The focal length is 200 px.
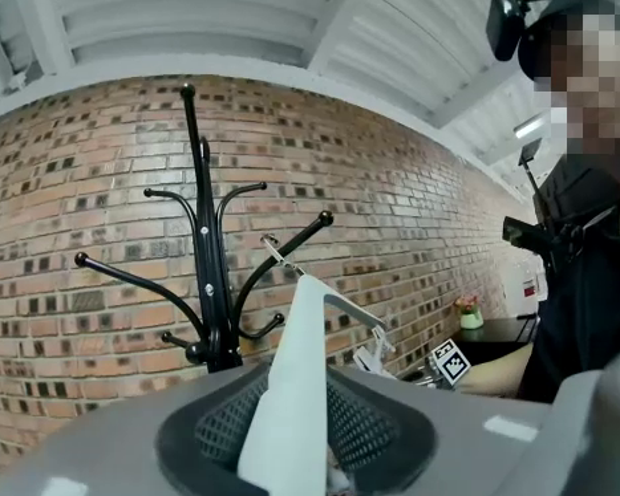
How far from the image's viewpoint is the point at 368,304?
71.5 cm

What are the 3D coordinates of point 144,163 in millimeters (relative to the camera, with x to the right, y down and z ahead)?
(-524, -288, 502)

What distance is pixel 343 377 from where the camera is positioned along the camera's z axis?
0.297ft

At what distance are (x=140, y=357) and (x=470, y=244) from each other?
1876 millimetres

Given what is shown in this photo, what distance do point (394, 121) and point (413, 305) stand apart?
125.7 centimetres

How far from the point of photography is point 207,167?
1.098ft

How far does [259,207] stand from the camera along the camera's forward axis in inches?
25.06

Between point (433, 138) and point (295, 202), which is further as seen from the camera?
point (433, 138)

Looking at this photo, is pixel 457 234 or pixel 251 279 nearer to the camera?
pixel 251 279

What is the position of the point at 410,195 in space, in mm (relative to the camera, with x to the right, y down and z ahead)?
(555, -293, 1054)

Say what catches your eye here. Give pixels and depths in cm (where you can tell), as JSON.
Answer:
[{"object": "white hanger", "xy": [298, 365]}, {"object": "black coat rack", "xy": [210, 260], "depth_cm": 28.2}]

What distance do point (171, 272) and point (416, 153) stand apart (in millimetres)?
1542

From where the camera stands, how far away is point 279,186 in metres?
0.695

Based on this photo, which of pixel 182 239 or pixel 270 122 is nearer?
pixel 182 239

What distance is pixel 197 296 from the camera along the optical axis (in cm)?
47.6

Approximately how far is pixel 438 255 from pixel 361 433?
3.870ft

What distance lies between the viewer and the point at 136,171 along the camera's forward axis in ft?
1.588

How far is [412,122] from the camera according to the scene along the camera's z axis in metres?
1.447
